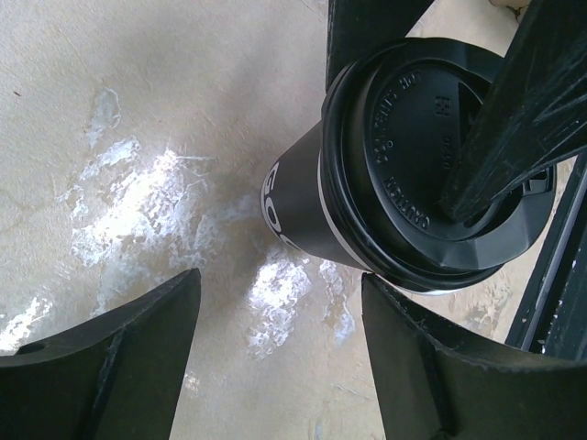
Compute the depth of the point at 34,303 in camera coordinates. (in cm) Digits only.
16.7
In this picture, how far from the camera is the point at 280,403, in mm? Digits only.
212
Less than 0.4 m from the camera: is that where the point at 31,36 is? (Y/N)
Y
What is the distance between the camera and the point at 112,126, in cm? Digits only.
18.6
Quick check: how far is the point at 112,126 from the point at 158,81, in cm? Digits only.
3.6
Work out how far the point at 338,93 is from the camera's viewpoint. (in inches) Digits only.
4.3
